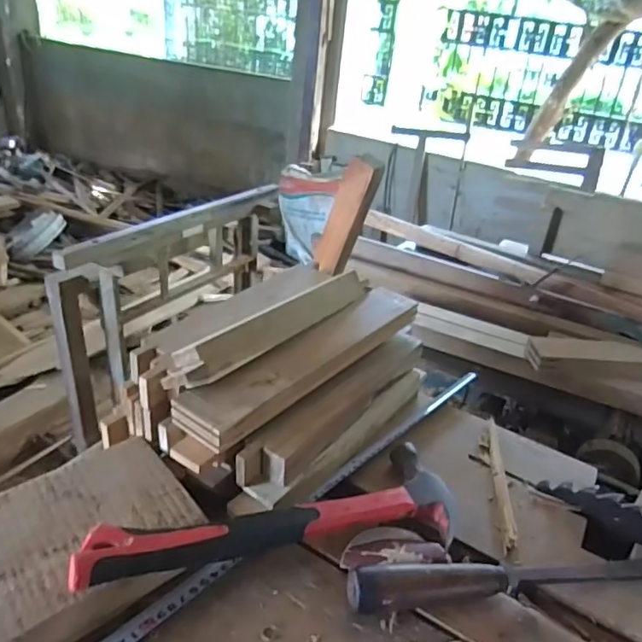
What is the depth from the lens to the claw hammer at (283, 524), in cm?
44.7
